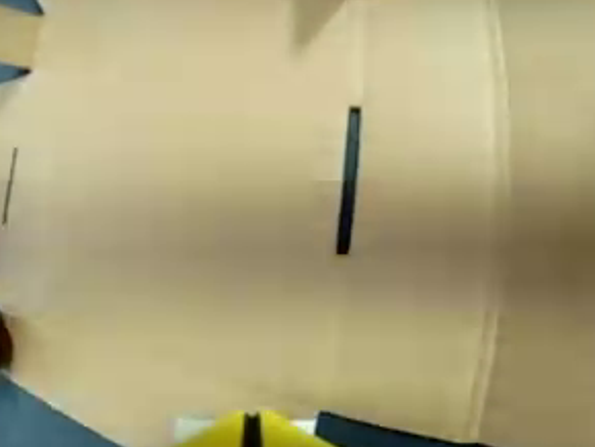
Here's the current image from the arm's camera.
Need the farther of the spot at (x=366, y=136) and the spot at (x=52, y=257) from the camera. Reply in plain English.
It would be the spot at (x=52, y=257).

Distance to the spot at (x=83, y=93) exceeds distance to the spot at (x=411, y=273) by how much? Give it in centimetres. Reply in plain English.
That's about 7.1 centimetres.

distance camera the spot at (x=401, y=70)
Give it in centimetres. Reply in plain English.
Somewhere near 12.3 centimetres.

